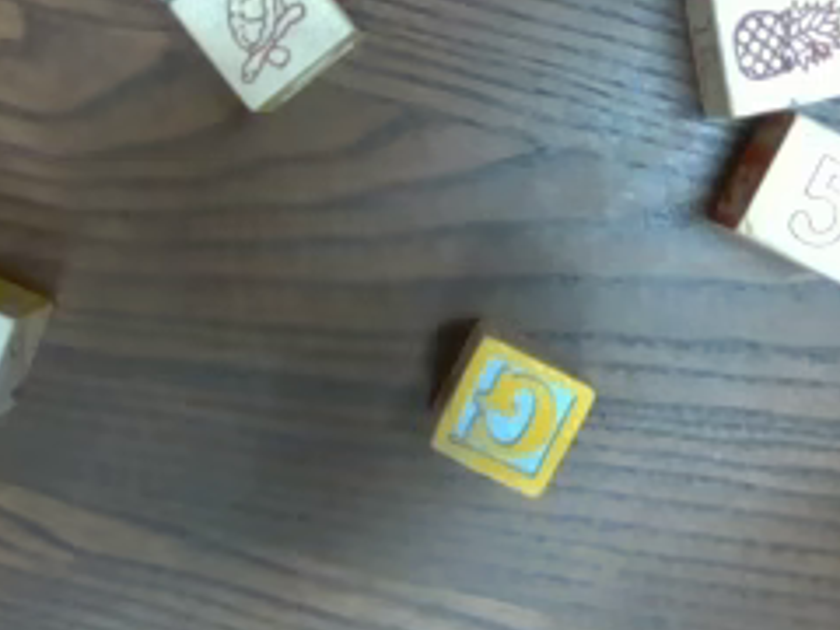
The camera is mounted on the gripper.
What's the actual width across the loose yellow cube (centimetres)? Tell me briefly.
=> Best guess: 3.1 cm.
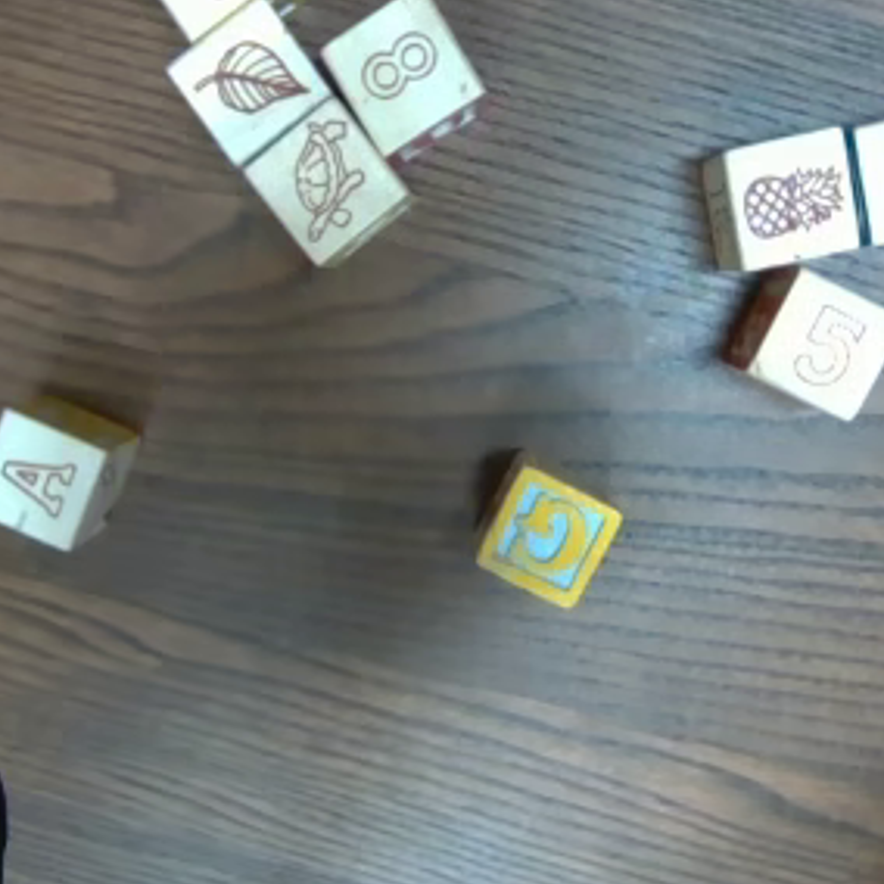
What's the actual width across the yellow cube (centimetres)? Tell me briefly.
=> Best guess: 3.1 cm.
